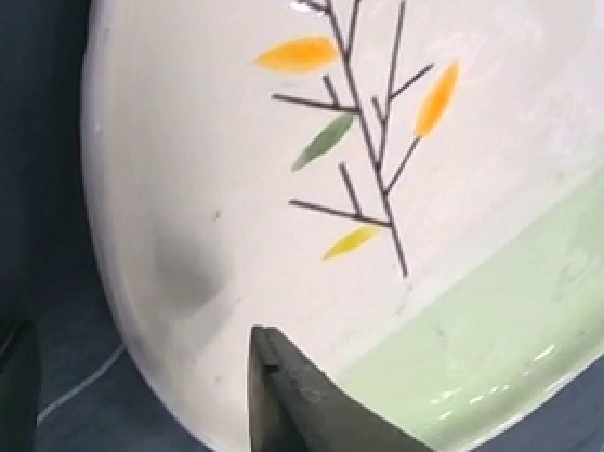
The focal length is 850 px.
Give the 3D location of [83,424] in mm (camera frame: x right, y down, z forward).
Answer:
(-42, 39, 160)

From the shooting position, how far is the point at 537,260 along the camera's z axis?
224 millimetres

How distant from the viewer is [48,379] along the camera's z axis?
0.15 m

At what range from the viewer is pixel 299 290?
17.4cm

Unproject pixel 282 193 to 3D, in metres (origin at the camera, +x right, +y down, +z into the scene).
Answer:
(-0.004, -0.006, 0.159)

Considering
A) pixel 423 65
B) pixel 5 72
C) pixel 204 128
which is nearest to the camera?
pixel 5 72

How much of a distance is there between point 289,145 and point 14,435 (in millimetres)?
70

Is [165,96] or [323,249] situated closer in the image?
[165,96]

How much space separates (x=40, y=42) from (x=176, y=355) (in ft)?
0.22

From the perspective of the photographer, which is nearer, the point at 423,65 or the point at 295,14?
the point at 295,14

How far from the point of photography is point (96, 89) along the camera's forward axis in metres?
0.12

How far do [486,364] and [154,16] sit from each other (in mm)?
145

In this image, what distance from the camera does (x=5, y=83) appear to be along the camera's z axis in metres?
0.12

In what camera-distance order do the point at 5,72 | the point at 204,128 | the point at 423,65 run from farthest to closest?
1. the point at 423,65
2. the point at 204,128
3. the point at 5,72

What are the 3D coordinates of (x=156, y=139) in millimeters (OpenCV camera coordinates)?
(-23, -14, 135)

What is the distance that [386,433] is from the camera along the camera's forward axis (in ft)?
0.31

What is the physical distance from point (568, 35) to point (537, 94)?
0.01 meters

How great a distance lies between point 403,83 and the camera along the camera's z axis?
16.5cm

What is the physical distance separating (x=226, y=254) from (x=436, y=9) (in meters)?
0.06

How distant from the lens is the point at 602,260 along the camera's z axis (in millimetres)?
244

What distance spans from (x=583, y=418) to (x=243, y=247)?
18.4cm

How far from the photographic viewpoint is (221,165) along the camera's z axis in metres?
0.15

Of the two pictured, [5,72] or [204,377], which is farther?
[204,377]
